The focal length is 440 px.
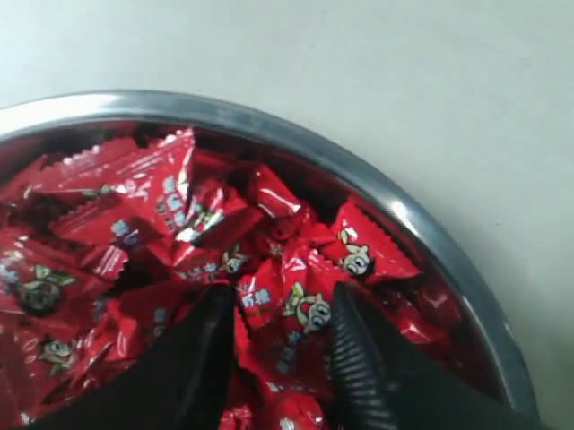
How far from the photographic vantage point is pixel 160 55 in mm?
155

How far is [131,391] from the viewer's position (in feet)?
0.22

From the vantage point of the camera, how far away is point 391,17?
0.502ft

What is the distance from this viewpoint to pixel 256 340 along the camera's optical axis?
0.456 feet

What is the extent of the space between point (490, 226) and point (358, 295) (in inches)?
2.95

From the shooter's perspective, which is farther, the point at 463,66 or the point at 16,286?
the point at 463,66

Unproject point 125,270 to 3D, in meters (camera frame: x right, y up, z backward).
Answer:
(-0.049, -0.023, -0.135)

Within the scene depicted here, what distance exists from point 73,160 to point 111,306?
45mm

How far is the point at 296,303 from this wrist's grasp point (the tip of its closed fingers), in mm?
13

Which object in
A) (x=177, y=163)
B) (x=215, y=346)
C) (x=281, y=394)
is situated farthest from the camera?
(x=281, y=394)

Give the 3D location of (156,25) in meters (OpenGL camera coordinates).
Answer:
(-0.045, 0.059, -0.154)

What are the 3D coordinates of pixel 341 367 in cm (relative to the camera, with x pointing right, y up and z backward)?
(1.3, -4.0, -10.4)

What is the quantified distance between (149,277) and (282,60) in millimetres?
85

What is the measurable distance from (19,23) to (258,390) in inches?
5.89

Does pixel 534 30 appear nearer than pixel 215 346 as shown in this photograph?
No

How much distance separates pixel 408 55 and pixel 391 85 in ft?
0.04

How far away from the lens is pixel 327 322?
0.13 meters

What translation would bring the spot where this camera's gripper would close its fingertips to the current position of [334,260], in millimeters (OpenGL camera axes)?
(16, 12, -18)

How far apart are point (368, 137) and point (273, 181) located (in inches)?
1.65

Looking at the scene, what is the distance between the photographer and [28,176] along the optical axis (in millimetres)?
131

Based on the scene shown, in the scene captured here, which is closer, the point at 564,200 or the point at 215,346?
the point at 215,346

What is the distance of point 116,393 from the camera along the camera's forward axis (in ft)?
0.22

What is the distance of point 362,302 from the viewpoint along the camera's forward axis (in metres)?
0.10

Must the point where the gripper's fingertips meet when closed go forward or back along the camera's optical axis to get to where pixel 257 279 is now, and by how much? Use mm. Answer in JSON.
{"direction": "forward", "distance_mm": 19}

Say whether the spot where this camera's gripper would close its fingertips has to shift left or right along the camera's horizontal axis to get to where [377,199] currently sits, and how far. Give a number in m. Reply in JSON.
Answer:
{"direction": "right", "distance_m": 0.026}

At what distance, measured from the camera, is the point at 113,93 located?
0.12m

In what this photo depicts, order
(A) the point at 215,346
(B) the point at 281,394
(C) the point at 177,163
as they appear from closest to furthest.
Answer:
1. (A) the point at 215,346
2. (C) the point at 177,163
3. (B) the point at 281,394
